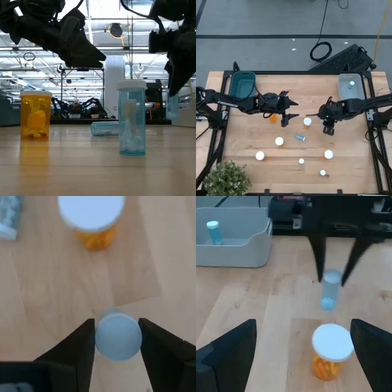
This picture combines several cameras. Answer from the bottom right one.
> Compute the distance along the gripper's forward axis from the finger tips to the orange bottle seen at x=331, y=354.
around 64 millimetres
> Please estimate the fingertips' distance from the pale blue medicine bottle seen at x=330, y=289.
around 161 millimetres
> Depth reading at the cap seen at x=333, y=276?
around 253 millimetres
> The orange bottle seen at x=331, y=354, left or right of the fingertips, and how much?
right by 34 millimetres
